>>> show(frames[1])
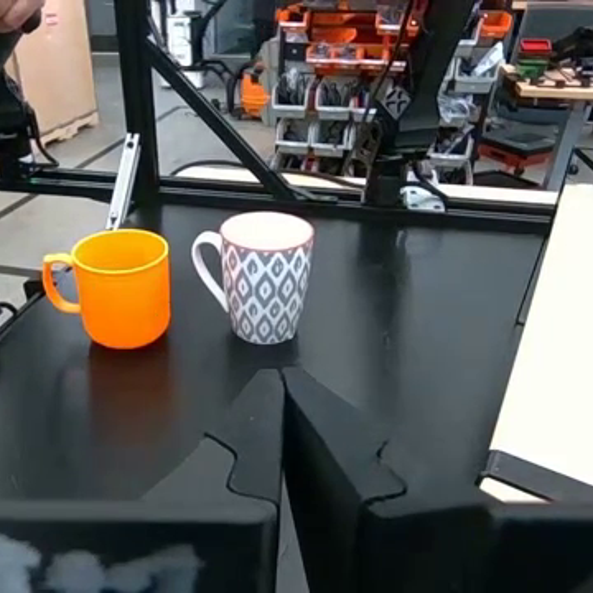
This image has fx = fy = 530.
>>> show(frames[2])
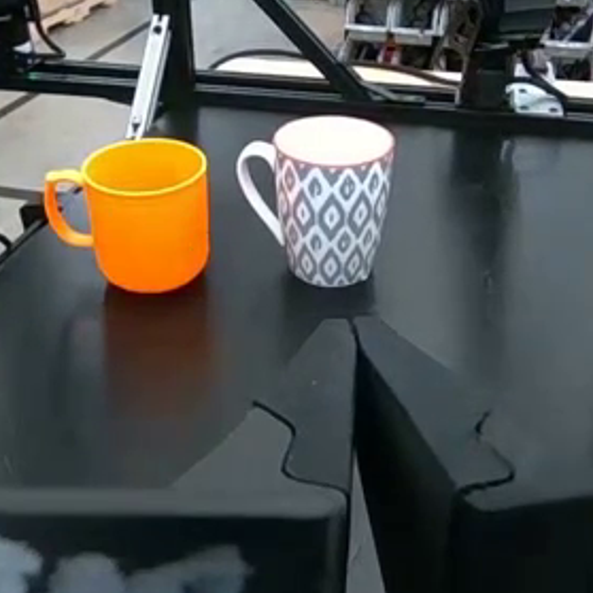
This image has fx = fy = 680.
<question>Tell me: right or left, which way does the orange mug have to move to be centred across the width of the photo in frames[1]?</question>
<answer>right</answer>
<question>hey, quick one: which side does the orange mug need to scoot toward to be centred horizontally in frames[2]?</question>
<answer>right</answer>
